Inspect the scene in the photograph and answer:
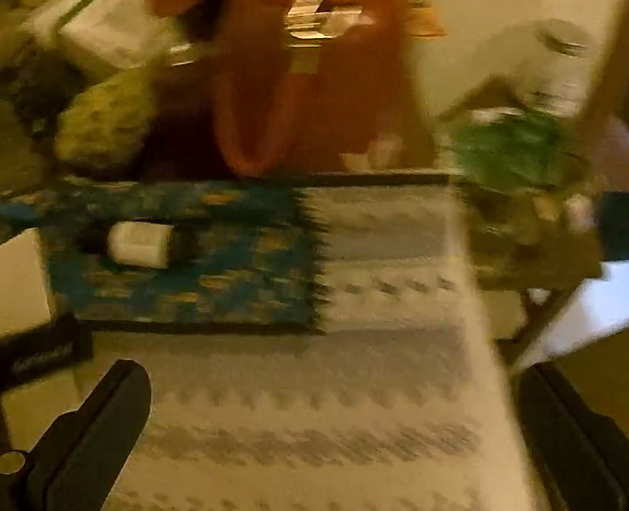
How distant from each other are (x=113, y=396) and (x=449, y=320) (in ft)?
0.655

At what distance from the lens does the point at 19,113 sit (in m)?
0.278

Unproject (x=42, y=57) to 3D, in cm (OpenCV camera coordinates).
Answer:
(-22.0, -15.6, 28.7)

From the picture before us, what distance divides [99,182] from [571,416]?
30.3cm

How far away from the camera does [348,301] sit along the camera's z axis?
26.1cm

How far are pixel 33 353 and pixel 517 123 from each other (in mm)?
518

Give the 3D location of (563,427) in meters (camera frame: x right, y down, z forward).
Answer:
(0.055, 0.039, 0.084)

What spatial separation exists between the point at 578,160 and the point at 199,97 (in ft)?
1.685

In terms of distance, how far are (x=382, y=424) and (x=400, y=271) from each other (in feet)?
0.306

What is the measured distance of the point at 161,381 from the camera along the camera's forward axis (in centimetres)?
23.8

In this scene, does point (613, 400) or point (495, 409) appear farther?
point (613, 400)

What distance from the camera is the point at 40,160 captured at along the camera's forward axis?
311 millimetres

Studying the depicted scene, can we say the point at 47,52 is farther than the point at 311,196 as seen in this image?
Yes

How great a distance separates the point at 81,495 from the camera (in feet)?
0.241

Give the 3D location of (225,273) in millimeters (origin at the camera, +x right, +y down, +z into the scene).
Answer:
(-53, 11, 266)

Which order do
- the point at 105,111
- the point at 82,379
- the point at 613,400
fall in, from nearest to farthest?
the point at 82,379, the point at 105,111, the point at 613,400

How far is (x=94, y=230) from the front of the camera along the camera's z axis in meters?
0.269

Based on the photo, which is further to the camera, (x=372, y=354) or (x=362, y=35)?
(x=372, y=354)

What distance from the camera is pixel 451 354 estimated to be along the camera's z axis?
239 millimetres

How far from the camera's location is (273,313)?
0.845ft

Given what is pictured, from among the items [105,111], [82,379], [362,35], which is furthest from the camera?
[105,111]

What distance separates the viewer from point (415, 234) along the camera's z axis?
0.893ft

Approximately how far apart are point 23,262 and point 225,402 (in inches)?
5.37
